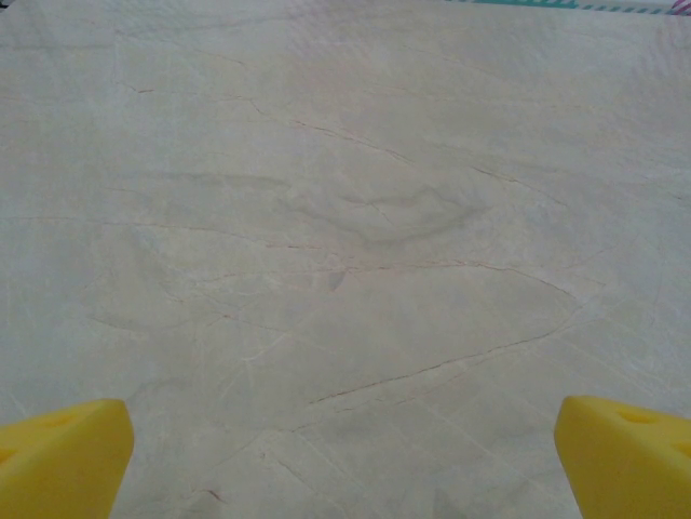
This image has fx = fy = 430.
Of the spot at (258, 267) and the spot at (340, 104), which sits deeper in the scene? Use a full sentence.
Of the spot at (258, 267) and the spot at (340, 104), the one with the larger depth is the spot at (340, 104).
Of the spot at (29, 338) and the spot at (587, 164), which sits deeper in the scene? Use a full sentence.
Of the spot at (29, 338) and the spot at (587, 164), the one with the larger depth is the spot at (587, 164).
Of the spot at (175, 407) and the spot at (481, 135), which sits deeper in the scene? Use a full sentence.
Of the spot at (175, 407) and the spot at (481, 135), the one with the larger depth is the spot at (481, 135).
